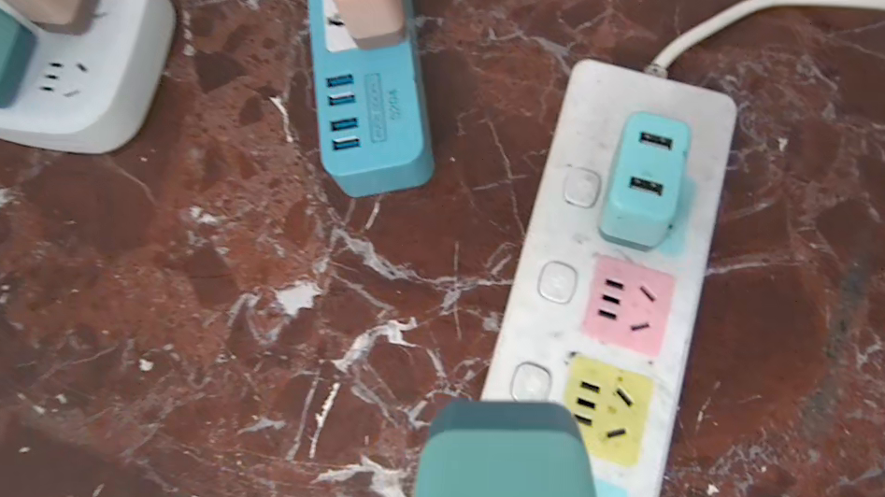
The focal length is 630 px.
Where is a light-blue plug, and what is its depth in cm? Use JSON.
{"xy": [641, 188], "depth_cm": 24.4}
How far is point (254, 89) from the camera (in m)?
0.347
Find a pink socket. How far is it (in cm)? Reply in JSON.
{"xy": [627, 305], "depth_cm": 27.2}
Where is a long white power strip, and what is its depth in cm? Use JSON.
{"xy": [601, 247], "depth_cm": 27.9}
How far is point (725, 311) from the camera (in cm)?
29.9
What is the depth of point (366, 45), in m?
0.309
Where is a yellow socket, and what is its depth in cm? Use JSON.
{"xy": [608, 405], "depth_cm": 26.1}
